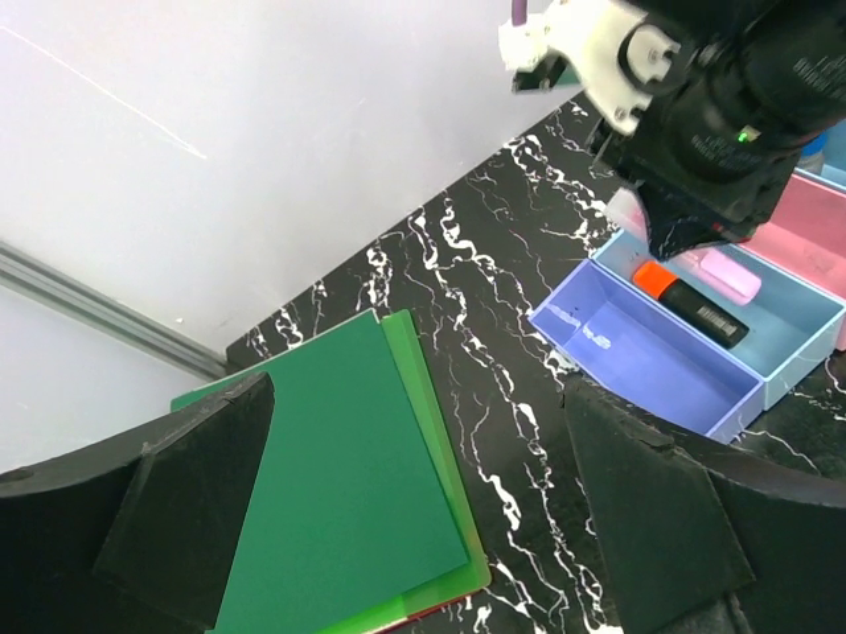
gap between jaw tips and the green binder at (x=350, y=528) in m?
=> 0.390m
Approach-axis distance from fingertips to the end blue bin at (x=621, y=337), please. Give it in m.
=> 0.216m
Could you work out how far sideways the hand has to go to line up with the pink highlighter at (x=709, y=264) in m?
=> 0.218m to the right
Would the hand remain short of the pink highlighter at (x=709, y=264) following a 0.44m forward move along its axis? Write 1 for yes and 0 for no.
=> 0
Tell me the sideways offset of the end blue bin at (x=621, y=337) relative to the end effector. Give it in m.
=> 0.182m to the right
